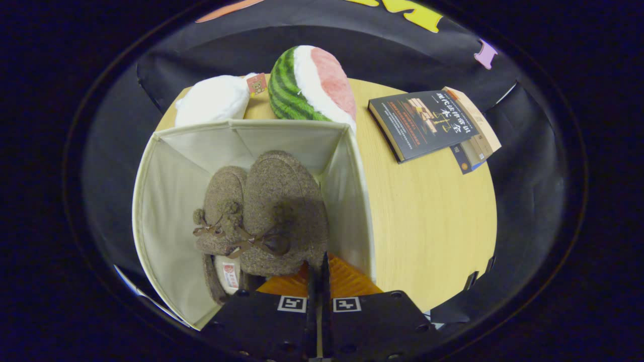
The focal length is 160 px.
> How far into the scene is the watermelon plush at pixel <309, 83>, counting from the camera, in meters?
About 0.181 m from the camera.
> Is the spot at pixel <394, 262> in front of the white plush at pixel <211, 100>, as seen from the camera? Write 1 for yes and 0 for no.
0
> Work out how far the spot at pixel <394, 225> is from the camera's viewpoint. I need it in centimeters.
27.3 cm from the camera.
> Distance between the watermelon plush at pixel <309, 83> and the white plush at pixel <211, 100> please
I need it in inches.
About 6.4 in, straight-line.
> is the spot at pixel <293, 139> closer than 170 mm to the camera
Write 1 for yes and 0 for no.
1
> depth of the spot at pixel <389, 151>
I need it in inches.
Around 12.8 in.
